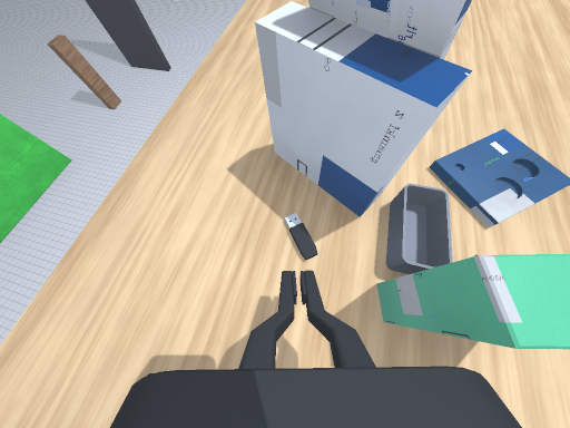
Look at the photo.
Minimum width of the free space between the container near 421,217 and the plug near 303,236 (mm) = 58
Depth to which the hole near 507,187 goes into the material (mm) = 4
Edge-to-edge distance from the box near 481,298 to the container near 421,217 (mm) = 4
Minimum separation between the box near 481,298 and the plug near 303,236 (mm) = 52
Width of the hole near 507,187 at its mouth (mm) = 23
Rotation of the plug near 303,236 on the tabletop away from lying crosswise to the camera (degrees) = 65
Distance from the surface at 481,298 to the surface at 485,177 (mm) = 176
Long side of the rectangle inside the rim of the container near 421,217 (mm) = 64
